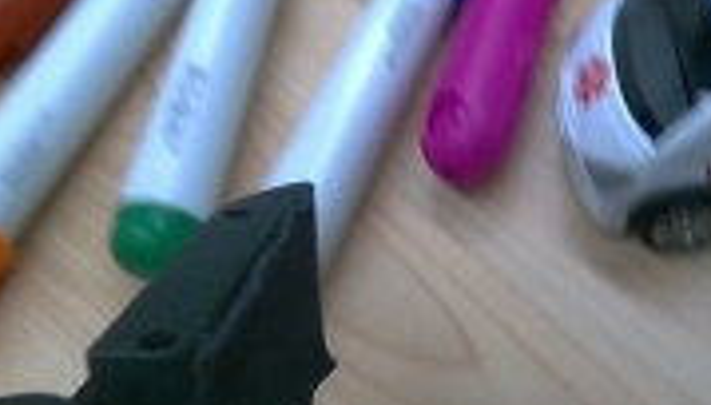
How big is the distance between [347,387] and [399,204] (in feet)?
0.111

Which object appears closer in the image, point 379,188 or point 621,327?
point 621,327

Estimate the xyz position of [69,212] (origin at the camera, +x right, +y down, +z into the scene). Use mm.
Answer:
(-50, 2, 166)

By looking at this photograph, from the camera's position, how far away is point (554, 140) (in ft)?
0.512

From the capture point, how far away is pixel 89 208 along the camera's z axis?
6.52 inches

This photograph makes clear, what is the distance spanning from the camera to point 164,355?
6.7 centimetres

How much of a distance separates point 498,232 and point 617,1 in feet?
0.145

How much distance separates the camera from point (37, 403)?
0.070 metres

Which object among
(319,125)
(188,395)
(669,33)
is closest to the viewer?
(188,395)

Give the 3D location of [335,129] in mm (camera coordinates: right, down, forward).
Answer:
(-3, -12, 147)

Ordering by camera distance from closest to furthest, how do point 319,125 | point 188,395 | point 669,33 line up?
point 188,395 → point 669,33 → point 319,125

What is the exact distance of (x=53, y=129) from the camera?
0.528ft

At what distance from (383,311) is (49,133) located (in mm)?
66

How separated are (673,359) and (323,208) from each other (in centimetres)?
6.1

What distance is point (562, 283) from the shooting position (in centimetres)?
14.2

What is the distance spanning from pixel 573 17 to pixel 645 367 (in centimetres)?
7.3

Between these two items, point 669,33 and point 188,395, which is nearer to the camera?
point 188,395

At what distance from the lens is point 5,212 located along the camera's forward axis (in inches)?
6.14

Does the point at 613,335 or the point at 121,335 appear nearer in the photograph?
the point at 121,335

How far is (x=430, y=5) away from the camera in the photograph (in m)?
0.159

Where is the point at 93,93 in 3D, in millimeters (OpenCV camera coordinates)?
(-46, -20, 166)

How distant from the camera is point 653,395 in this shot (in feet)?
0.427

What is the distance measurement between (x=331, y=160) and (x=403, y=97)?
0.067 feet
